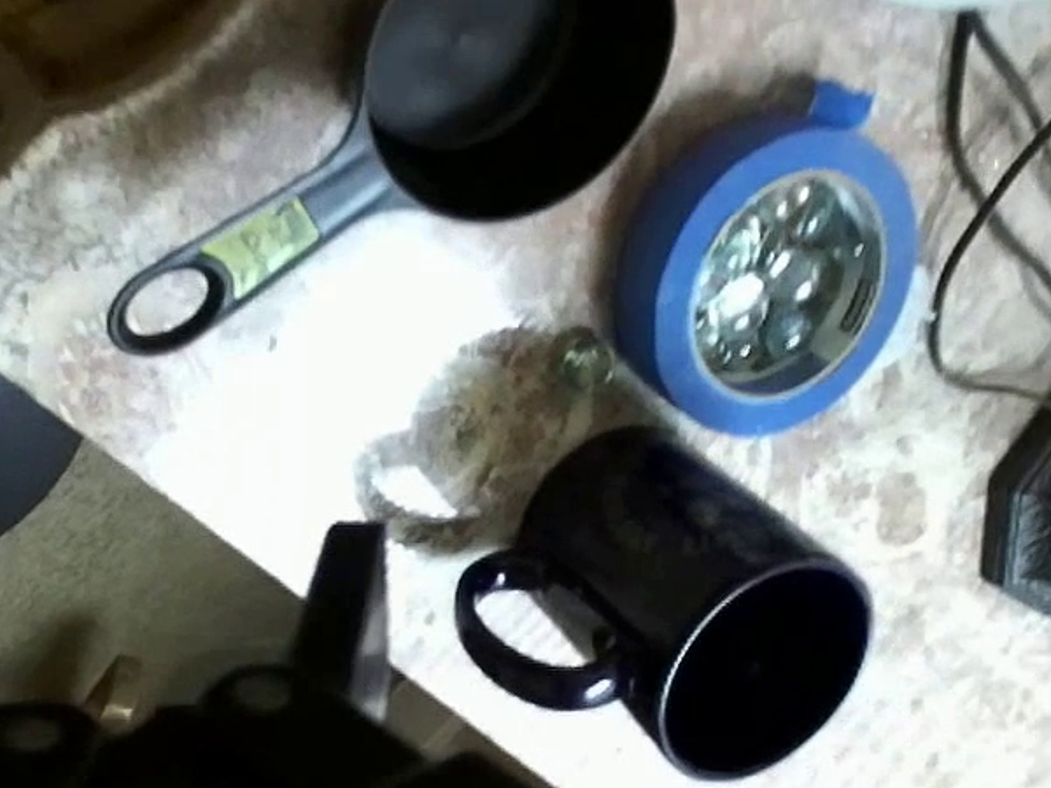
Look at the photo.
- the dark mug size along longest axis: 119 millimeters
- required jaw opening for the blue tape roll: 110 millimeters
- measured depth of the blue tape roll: 397 millimeters
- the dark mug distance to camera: 432 millimeters
